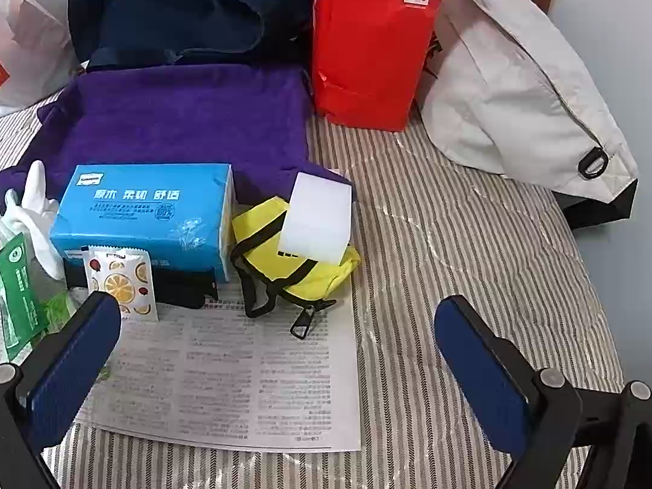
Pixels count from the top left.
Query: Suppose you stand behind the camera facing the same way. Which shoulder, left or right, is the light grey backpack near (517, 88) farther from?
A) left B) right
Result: A
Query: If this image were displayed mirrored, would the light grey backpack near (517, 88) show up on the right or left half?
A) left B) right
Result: A
